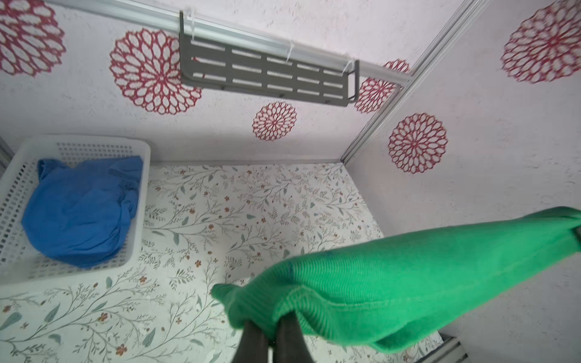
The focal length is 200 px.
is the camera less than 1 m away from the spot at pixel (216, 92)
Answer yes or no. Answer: Yes.
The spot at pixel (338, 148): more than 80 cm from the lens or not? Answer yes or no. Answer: Yes.
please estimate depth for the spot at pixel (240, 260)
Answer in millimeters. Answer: Around 590 mm.
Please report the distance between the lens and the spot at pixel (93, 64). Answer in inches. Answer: Around 17.6 in.
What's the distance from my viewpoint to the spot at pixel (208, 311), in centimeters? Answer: Around 49.9 cm.
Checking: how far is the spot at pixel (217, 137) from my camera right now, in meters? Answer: Around 0.716 m.
